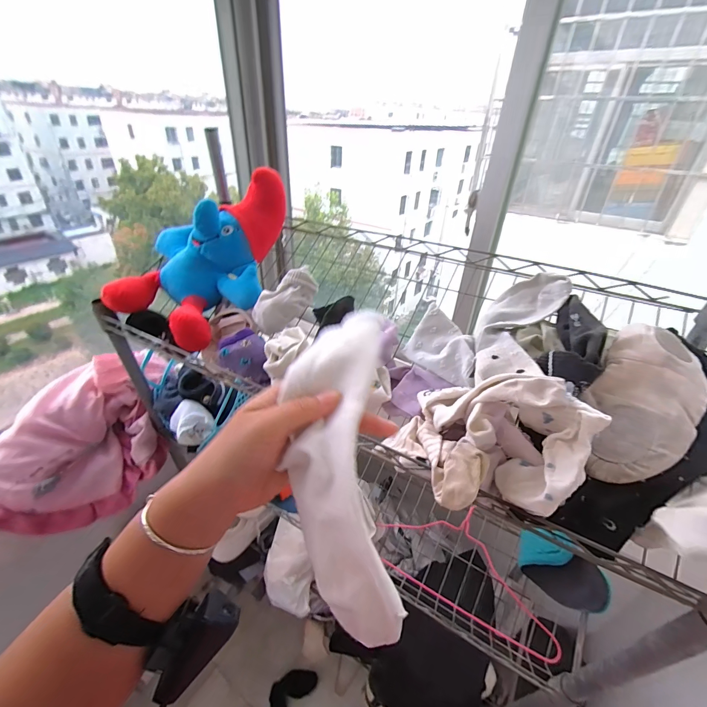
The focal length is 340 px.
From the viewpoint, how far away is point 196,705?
108.0cm

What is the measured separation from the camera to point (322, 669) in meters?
1.170

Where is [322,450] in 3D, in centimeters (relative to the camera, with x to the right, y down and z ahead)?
(-2.1, 6.7, 23.6)

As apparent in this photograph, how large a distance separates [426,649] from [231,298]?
820 millimetres

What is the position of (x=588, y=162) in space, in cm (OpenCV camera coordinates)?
(153.8, -125.0, 223.8)

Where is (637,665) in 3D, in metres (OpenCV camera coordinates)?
(0.289, 0.317, 0.347)

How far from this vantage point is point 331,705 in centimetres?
110.5

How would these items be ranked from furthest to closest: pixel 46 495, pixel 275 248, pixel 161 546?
pixel 275 248 > pixel 46 495 > pixel 161 546

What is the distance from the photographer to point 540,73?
54.4 centimetres

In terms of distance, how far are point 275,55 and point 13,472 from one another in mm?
1019

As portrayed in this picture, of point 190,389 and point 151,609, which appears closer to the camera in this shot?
point 151,609

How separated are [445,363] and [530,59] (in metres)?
0.499

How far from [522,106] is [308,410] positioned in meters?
0.630

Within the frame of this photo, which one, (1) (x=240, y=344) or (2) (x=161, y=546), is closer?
(2) (x=161, y=546)

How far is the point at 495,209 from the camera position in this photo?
2.147 ft

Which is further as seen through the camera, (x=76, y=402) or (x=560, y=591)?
(x=76, y=402)

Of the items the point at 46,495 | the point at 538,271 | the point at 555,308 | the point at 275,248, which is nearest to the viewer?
the point at 555,308

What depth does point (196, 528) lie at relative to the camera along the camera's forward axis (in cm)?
24.8

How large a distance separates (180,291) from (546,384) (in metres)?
0.570

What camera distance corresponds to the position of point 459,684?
25.85 inches

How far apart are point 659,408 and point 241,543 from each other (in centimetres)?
90.8

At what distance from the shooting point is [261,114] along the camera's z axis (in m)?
0.863

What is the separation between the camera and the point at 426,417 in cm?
42.1
